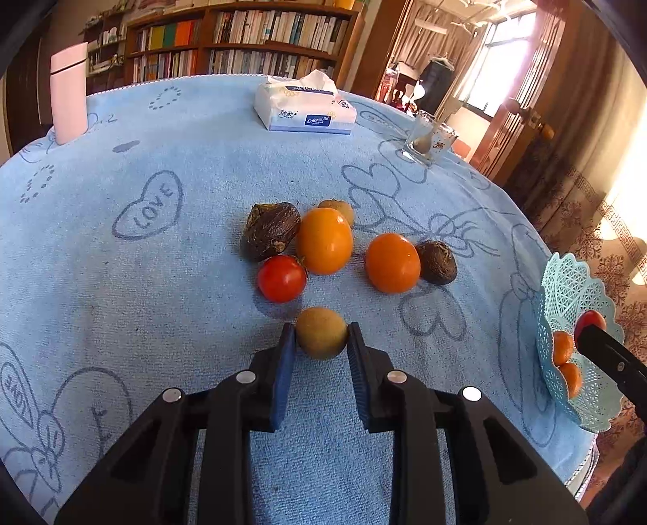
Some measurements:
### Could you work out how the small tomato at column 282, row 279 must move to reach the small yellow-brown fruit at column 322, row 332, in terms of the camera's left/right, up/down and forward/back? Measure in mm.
right: 21 / down: 24 / back: 19

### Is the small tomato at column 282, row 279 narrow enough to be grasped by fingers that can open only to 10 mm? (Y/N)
N.

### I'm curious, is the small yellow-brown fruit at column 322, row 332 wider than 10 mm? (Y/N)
Y.

